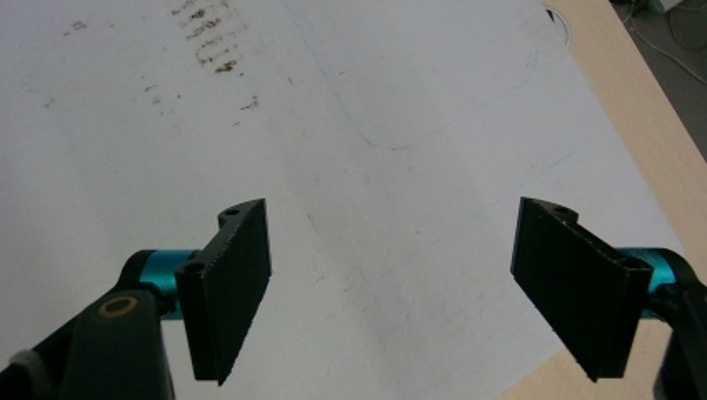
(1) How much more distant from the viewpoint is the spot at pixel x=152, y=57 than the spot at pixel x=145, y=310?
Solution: 0.197 metres
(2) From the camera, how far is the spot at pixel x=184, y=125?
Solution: 0.256 metres
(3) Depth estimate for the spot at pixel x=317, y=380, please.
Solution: 0.250 metres
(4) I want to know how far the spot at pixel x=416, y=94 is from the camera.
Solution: 0.285 metres
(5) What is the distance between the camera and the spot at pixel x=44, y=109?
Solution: 0.243 metres
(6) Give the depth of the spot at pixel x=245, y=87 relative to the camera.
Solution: 0.265 metres
